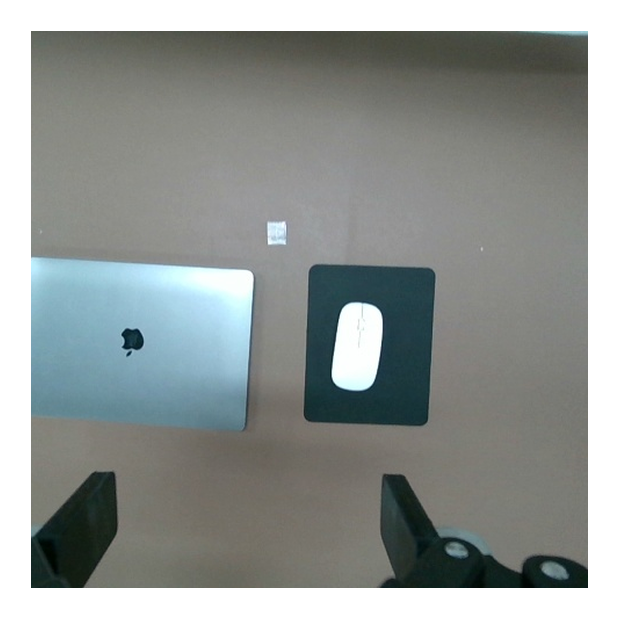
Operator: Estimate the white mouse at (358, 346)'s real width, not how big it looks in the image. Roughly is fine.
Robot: 6 centimeters.
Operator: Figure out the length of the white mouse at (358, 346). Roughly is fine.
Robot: 12 centimeters.
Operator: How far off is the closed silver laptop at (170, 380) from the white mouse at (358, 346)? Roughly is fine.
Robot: 25 centimeters.
